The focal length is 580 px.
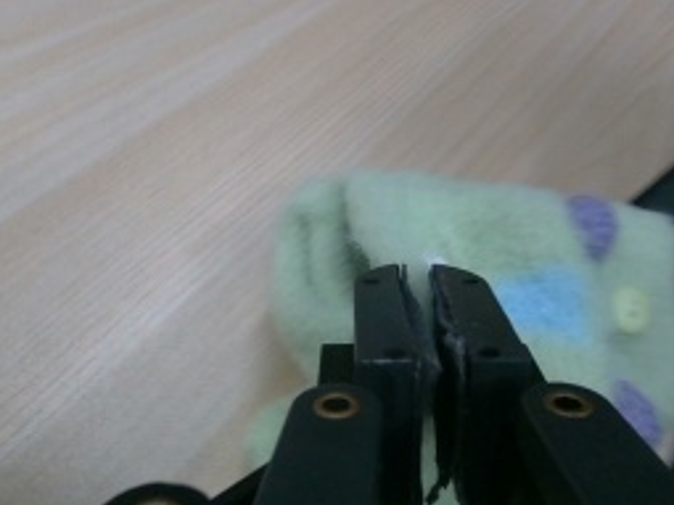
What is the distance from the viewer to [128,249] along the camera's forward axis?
161 mm

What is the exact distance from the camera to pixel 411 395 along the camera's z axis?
7.5 centimetres

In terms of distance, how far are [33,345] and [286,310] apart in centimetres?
6.2

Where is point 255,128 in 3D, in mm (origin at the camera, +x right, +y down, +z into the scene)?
(-27, -41, 194)

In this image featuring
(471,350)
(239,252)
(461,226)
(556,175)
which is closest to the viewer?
(471,350)

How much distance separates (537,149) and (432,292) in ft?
0.472

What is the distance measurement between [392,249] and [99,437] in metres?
0.082

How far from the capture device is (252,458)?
0.141 m

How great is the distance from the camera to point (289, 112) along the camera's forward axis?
0.660 ft

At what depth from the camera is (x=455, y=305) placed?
3.48 inches

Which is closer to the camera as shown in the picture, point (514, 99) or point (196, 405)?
point (196, 405)

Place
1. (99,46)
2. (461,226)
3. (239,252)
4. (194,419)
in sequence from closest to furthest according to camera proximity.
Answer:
(461,226)
(194,419)
(239,252)
(99,46)

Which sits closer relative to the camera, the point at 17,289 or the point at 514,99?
the point at 17,289

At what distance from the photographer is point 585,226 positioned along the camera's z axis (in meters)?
0.118

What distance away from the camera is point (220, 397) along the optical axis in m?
0.147

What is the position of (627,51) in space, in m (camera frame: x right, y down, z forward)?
(0.143, -0.099, 0.276)

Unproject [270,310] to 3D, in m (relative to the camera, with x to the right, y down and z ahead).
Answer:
(-0.018, 0.016, 0.163)

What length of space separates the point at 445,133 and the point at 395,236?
10.8cm

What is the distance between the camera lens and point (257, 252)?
6.74 inches

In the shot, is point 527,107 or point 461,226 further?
point 527,107

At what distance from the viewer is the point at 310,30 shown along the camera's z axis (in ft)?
0.739

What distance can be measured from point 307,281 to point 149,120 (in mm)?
75

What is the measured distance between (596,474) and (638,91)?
256 mm
